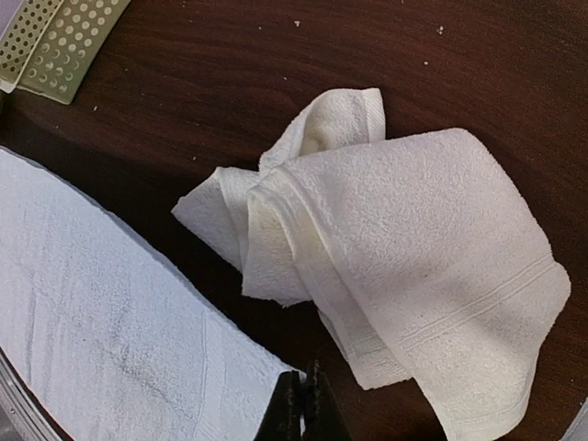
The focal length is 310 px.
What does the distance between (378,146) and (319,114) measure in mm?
47

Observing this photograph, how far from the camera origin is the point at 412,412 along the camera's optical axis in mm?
171

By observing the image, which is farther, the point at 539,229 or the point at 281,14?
the point at 281,14

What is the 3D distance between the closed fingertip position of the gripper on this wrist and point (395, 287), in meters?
0.078

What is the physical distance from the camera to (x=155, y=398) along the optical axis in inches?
8.45

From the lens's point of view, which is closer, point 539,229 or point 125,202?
point 539,229

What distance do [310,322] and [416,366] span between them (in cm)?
7.5

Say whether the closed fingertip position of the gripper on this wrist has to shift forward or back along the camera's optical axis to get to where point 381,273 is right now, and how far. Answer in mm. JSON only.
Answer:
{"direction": "forward", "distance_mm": 56}

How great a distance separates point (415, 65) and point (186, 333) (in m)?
0.254

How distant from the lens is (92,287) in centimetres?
24.1

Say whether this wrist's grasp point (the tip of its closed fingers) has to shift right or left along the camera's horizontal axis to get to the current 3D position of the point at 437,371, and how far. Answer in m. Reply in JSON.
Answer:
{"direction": "right", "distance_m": 0.073}

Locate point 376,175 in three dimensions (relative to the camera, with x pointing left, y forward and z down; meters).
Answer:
(-0.041, 0.160, -0.023)

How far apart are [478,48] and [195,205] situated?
0.785 ft

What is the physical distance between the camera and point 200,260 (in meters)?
0.219

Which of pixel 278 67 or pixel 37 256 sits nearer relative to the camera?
pixel 278 67

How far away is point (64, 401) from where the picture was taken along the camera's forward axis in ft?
0.810

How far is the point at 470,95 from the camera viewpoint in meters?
0.182

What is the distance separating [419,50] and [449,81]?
0.109ft

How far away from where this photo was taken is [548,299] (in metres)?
0.122

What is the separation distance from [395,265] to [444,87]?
0.131m

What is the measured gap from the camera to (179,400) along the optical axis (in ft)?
0.682

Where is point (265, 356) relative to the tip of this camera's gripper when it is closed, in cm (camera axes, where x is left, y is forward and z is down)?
(2.3, 9.4, 3.3)

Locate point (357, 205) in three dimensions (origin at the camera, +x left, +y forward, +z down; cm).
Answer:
(-3.0, 15.7, -0.7)

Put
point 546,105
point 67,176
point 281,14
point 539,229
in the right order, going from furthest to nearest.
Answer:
point 67,176 → point 281,14 → point 546,105 → point 539,229

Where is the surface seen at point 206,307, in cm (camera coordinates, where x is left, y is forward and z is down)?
(6.2, 19.8, 6.0)

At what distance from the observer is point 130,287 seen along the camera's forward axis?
0.736 feet

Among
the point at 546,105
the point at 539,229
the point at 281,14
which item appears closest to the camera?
the point at 539,229
